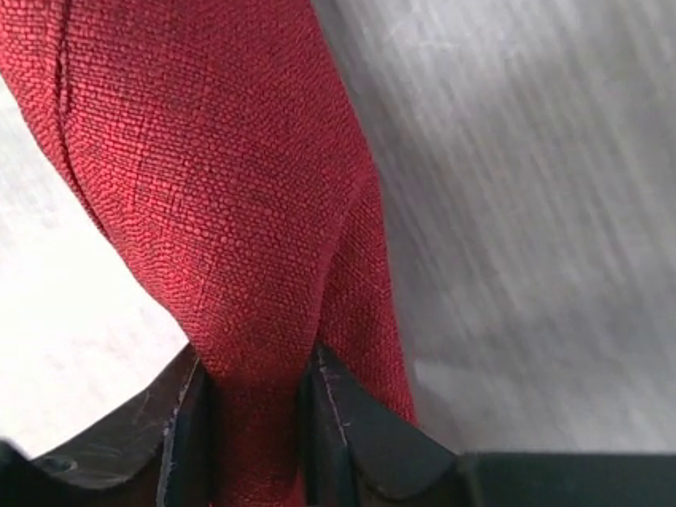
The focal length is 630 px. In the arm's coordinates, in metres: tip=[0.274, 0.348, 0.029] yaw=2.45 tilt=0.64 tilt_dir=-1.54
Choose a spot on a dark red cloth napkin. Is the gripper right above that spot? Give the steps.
Dark red cloth napkin: pixel (150, 30)
Spot straight below the gripper: (289, 329)
Gap right in the picture ≈ -0.003 m
Gap up in the picture ≈ 0.073 m
Picture right, in the arm's axes = (cos(yaw), sin(yaw)) = (cos(2.45), sin(2.45)) = (-0.770, 0.638)
Picture up, in the arm's axes = (-sin(yaw), cos(yaw)) = (-0.638, -0.770)
Move = gap right * picture right + gap up * picture up = -0.003 * (-0.770, 0.638) + 0.073 * (-0.638, -0.770) = (-0.044, -0.058) m
Target = tip + move = (0.274, 0.348) + (-0.044, -0.058) = (0.230, 0.290) m
Length of the move = sqrt((-0.044)^2 + (-0.058)^2) = 0.073 m
Lined up (within 0.02 m)? 0.073 >= 0.02, so no
